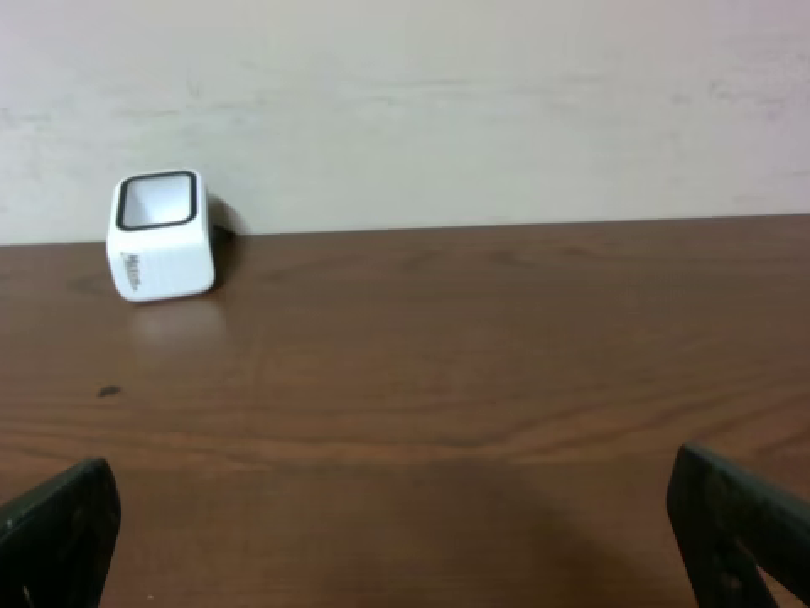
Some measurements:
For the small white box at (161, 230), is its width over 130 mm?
No.
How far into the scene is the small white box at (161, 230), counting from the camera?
18.6 in.
